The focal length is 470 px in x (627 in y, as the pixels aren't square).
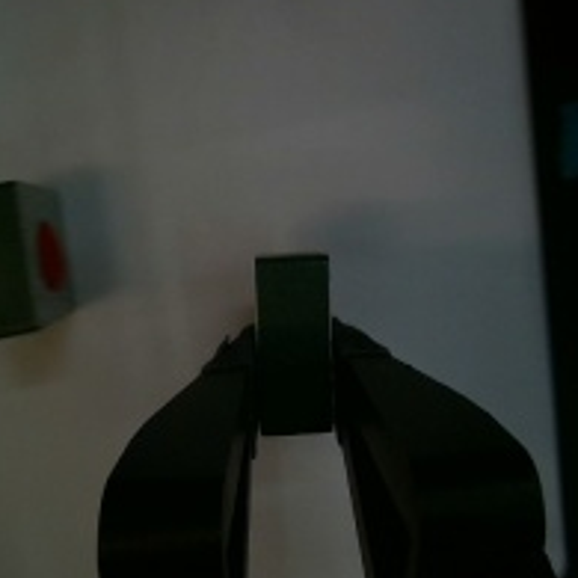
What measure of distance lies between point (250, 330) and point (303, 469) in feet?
0.230

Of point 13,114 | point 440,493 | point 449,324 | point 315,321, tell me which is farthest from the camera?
point 449,324

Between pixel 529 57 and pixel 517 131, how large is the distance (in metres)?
0.022

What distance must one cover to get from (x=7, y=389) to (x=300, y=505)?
0.119m

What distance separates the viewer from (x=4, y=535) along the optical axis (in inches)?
6.88

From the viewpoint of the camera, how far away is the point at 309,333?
0.372 feet

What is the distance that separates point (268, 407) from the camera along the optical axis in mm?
115

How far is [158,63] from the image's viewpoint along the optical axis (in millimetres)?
169

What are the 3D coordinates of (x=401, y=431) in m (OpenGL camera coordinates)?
(0.020, -0.019, -0.085)

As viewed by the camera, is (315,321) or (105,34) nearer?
(315,321)

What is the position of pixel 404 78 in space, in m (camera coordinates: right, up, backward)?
(0.044, 0.060, -0.179)

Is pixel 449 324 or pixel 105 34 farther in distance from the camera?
pixel 449 324

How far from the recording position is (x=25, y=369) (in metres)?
0.171

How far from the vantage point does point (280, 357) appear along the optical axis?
11.4 cm

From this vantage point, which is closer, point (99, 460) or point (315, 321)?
point (315, 321)

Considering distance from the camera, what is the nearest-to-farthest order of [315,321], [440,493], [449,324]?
[440,493] < [315,321] < [449,324]

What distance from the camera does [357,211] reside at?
18.1 centimetres

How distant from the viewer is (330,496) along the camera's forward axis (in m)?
0.188

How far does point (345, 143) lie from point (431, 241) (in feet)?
0.147

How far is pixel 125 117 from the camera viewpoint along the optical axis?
169mm

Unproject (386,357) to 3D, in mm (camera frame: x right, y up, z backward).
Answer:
(24, -12, -114)

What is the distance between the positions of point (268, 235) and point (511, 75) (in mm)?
106

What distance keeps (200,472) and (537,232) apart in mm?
167
